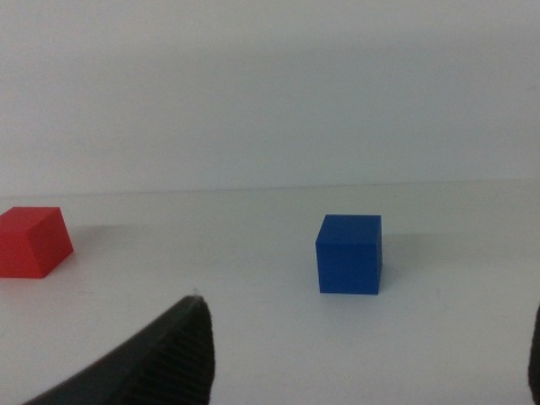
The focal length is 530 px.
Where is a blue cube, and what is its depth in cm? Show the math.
Location: (349, 253)
Endpoints: (347, 294), (350, 215)
Apparent size = √((350 − 347)² + (294 − 215)²) = 79 px
Physical size ≈ 6.8 cm
Distance = focal length × physical size / apparent size = 530 × 6.8 / 79 = 45.6 cm
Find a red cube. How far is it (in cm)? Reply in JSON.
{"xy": [23, 241], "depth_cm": 48.6}
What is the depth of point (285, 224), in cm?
57.0
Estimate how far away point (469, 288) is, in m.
0.448
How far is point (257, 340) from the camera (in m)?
0.400
